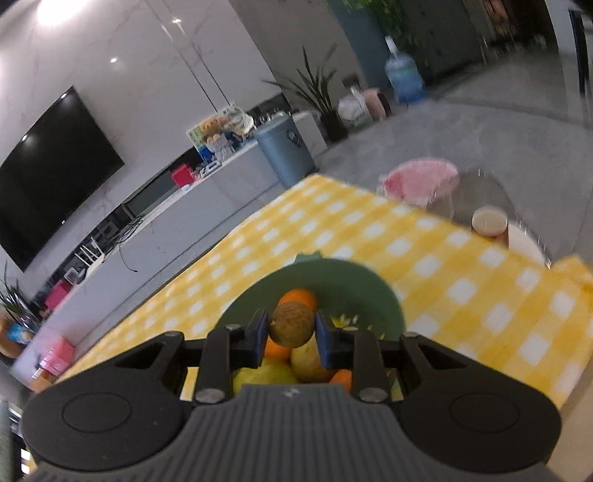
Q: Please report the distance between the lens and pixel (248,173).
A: Its depth is about 1.66 metres.
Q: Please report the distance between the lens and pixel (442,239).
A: Its depth is about 0.32 metres.
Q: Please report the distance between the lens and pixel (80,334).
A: Its depth is about 1.55 metres.
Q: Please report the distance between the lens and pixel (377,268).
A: Its depth is about 0.34 metres.
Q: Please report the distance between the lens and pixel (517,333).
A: Its depth is about 0.19 metres.
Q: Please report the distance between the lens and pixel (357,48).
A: Its depth is about 1.83 metres.
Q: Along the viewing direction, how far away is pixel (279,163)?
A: I'd say 1.54 metres.
